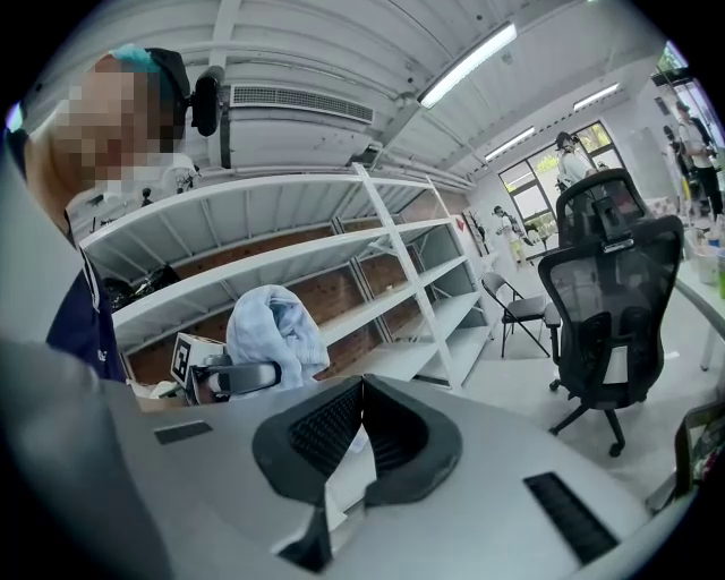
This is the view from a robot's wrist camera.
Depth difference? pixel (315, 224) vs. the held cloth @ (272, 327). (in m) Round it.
roughly 1.3 meters
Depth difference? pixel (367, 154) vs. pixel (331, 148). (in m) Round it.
roughly 0.3 meters
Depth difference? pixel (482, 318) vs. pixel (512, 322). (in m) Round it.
roughly 0.6 meters
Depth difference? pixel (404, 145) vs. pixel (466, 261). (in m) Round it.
roughly 0.4 meters
